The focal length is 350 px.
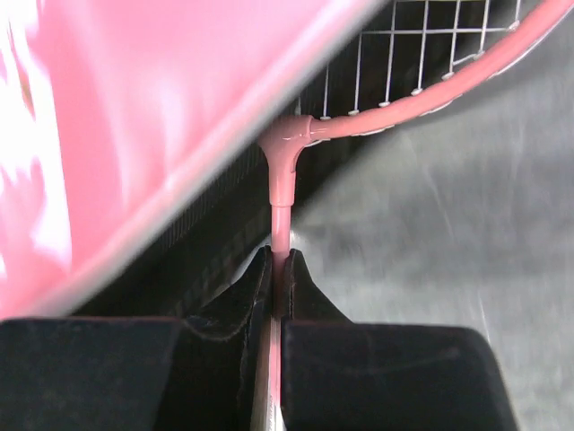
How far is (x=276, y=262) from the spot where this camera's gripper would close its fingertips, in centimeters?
2.4

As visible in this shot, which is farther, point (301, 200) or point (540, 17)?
point (301, 200)

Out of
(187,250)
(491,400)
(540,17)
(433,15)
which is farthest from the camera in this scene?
(187,250)

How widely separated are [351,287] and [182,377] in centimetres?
14.4

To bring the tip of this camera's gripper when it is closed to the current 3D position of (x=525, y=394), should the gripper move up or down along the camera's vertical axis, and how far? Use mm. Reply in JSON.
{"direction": "down", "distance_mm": 69}

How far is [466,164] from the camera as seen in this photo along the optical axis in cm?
14.4

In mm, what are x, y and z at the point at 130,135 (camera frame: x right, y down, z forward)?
(-68, -33, 146)

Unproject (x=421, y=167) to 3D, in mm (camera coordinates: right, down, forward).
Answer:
(54, -20, 148)

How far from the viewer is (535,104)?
132 mm

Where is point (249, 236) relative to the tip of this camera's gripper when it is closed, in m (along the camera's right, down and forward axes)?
(-0.017, -0.007, 0.027)

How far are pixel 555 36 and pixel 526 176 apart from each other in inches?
2.00

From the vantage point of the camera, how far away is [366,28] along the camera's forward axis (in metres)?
0.136

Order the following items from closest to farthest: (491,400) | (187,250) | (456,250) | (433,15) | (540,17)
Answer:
(491,400) → (540,17) → (433,15) → (456,250) → (187,250)

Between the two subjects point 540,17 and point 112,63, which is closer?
point 540,17

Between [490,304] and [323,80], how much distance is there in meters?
0.124

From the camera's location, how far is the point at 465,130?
140 mm

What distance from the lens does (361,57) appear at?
0.140 meters

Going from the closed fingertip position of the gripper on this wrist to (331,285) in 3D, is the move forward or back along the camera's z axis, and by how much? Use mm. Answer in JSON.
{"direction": "forward", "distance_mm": 25}

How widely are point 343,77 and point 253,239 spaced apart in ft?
0.281

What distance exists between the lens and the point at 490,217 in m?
0.148

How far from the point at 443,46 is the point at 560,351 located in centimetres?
14.3

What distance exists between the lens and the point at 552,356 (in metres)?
0.159

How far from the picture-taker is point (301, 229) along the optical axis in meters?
0.169

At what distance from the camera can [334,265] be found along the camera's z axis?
17.1 centimetres

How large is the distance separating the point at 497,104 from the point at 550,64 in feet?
0.069

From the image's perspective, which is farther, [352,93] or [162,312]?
[162,312]

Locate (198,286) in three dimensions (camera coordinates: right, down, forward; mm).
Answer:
(-52, 40, 192)
